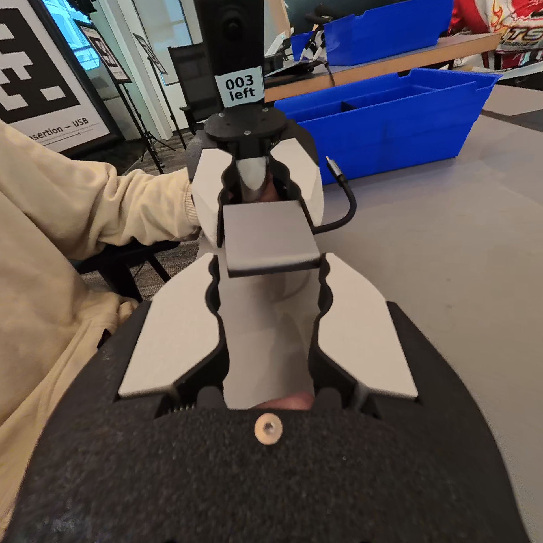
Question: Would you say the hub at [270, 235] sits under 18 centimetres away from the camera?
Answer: yep

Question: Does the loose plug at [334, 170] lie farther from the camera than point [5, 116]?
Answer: nope

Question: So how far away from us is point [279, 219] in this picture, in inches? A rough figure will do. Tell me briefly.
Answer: The camera is separated from point [279, 219] by 6 inches.

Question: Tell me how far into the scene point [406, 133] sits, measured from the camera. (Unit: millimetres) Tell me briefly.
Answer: The estimated depth of point [406, 133] from the camera is 336 millimetres.

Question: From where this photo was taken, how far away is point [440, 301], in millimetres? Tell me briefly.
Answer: Point [440, 301] lies at roughly 199 millimetres from the camera.

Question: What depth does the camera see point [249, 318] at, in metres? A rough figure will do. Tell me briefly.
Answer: The estimated depth of point [249, 318] from the camera is 0.22 metres.

